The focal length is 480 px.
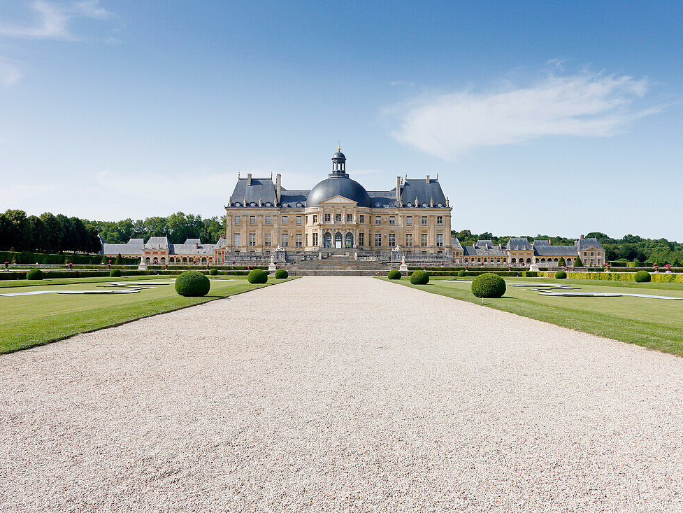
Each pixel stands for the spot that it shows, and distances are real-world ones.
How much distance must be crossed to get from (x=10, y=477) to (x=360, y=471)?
103 inches

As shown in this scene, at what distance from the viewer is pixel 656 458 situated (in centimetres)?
386

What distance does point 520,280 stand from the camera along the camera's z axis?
41132 mm

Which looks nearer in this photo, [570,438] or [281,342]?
[570,438]

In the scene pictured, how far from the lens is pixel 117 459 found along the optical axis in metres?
3.89

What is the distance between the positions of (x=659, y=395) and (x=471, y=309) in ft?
32.7

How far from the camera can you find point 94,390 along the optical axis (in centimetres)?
598

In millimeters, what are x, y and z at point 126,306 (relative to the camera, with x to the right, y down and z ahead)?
(-6857, 1583, 15345)

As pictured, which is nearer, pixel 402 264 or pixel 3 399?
pixel 3 399

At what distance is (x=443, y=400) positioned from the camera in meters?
5.57

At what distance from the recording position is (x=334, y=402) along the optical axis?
549 cm

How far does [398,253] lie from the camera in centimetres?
6885

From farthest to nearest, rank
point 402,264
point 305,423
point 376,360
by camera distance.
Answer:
point 402,264
point 376,360
point 305,423

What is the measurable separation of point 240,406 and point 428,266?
53.9m

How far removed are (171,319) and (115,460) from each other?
952 centimetres

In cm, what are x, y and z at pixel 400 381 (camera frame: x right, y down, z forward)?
(80, 168, 644)

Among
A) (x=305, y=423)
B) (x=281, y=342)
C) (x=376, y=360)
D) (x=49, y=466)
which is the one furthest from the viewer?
(x=281, y=342)

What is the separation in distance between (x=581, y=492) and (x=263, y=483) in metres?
2.25

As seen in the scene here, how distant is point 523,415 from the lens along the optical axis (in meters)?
4.99

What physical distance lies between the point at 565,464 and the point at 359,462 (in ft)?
5.32

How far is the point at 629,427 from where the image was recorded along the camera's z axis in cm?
461

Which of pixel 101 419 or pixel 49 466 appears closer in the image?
pixel 49 466

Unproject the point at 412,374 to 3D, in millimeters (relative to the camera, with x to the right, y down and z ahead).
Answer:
(1005, 1683, 6844)
